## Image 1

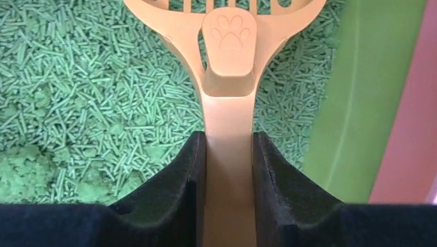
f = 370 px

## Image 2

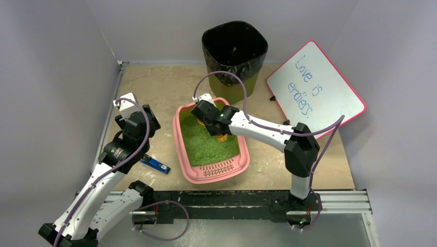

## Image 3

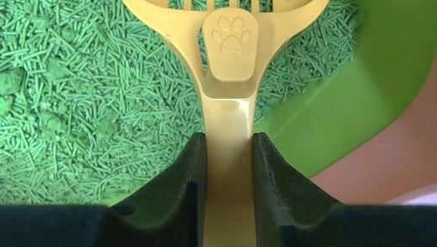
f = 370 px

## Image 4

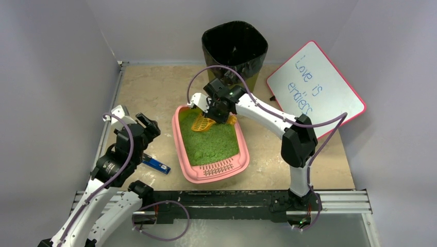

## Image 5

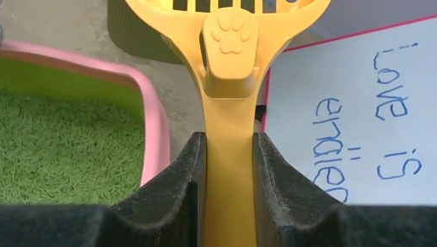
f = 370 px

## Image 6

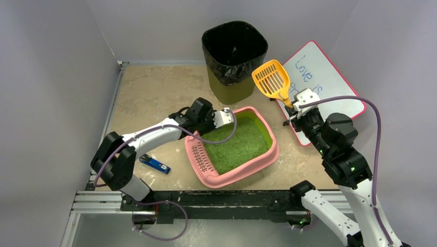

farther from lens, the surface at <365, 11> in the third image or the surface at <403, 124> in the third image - the surface at <365, 11> in the third image
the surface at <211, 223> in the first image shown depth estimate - 13.3 cm
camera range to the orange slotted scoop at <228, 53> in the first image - 12.9 cm
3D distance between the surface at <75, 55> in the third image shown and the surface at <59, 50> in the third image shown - 0.9 cm
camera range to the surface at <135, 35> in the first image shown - 21.6 cm
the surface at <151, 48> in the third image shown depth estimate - 22.0 cm
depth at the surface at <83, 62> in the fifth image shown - 38.3 cm
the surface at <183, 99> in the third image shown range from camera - 23.8 cm
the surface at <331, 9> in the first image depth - 22.8 cm
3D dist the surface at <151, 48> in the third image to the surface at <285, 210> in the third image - 16.8 cm
